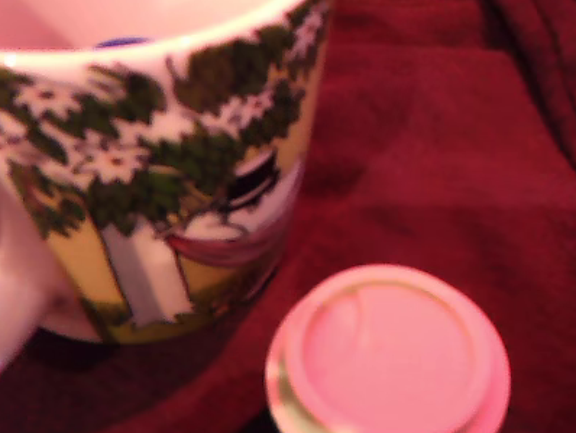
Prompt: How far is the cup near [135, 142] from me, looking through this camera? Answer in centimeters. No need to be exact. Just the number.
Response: 9

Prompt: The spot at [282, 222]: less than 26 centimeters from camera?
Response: Yes

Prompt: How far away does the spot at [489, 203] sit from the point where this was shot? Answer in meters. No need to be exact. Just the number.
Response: 0.17

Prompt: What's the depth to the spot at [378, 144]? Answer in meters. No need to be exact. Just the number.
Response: 0.18

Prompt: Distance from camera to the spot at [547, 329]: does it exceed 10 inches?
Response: No

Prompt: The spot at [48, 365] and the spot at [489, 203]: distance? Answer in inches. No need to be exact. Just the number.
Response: 4

